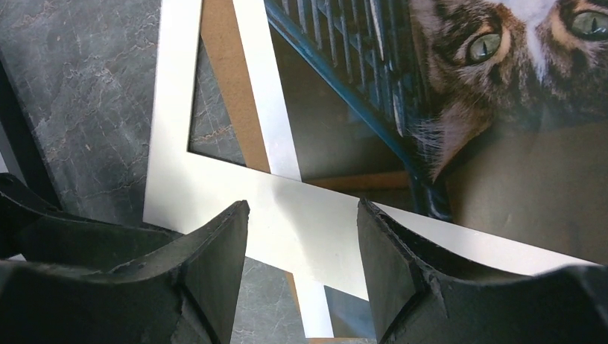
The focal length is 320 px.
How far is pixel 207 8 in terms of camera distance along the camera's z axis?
0.169 m

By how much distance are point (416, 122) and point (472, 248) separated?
6.0 cm

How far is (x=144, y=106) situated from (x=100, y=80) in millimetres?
40

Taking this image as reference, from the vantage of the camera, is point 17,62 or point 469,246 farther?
point 17,62

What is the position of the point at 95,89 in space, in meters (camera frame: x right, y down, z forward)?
(-0.136, -0.054, 0.210)

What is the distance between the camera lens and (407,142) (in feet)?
0.465

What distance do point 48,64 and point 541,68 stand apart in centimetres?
28.9

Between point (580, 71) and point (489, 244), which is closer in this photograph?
point (580, 71)

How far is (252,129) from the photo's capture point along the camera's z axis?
0.170m

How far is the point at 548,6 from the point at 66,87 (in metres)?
0.272

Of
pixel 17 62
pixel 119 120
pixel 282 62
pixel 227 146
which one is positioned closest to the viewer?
pixel 282 62

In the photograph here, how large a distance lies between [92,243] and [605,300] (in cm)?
21.6

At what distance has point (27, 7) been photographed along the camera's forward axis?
221mm

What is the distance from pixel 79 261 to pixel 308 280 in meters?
0.131

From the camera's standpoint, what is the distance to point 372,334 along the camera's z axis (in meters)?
0.163

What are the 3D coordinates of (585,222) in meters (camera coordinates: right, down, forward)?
(0.109, 0.019, 0.122)

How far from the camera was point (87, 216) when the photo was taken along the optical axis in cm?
23.3

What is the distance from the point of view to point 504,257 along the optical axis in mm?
135

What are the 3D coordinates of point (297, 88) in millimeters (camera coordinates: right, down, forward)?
(-3, -40, 157)

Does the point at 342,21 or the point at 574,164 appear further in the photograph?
the point at 342,21

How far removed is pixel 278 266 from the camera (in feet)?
0.584

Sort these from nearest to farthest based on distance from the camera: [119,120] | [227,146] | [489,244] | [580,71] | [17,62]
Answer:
[580,71]
[489,244]
[227,146]
[119,120]
[17,62]

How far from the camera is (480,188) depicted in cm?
13.4
